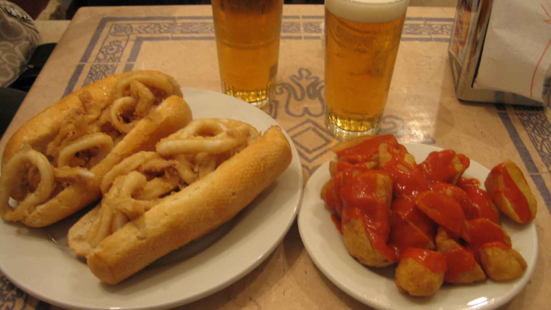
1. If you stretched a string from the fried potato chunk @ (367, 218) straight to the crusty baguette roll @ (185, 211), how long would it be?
about 4.7 inches
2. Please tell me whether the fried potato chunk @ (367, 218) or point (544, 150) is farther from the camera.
point (544, 150)
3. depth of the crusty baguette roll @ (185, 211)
about 14.3 inches
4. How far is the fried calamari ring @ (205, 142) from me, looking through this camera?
about 15.5 inches
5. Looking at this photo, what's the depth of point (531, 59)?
about 20.0 inches
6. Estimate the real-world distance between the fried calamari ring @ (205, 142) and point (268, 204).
about 2.5 inches
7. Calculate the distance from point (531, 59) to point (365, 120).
about 6.5 inches
